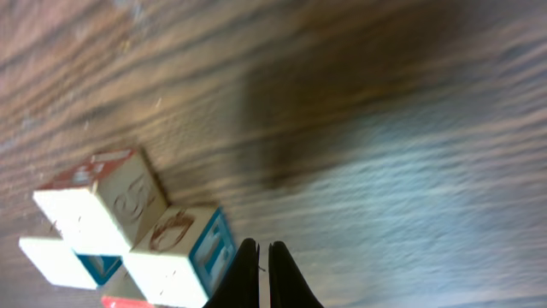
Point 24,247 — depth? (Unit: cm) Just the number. 12.2
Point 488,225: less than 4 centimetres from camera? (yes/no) No.
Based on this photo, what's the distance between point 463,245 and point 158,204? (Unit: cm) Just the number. 12.3
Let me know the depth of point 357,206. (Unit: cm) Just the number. 10.4
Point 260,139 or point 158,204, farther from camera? point 158,204
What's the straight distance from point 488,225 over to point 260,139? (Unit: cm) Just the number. 8.5
